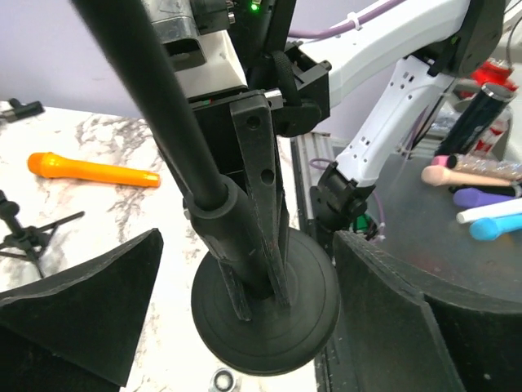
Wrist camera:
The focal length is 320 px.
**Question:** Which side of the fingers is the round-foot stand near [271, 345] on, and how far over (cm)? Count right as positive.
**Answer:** 1.2

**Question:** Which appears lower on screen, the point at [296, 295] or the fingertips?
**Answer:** the point at [296, 295]

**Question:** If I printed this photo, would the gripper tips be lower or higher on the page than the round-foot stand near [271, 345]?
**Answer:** higher

